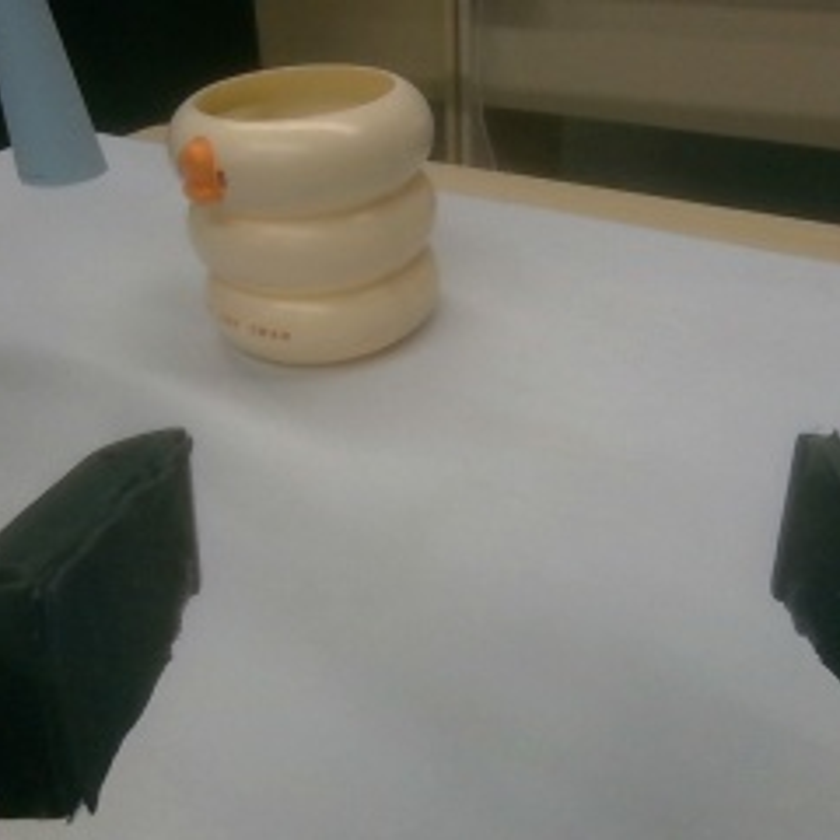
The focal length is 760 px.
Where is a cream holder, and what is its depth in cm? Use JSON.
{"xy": [299, 141], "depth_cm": 26.3}
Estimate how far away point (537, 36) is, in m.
1.58
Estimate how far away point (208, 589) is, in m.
0.23
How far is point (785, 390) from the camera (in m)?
0.29
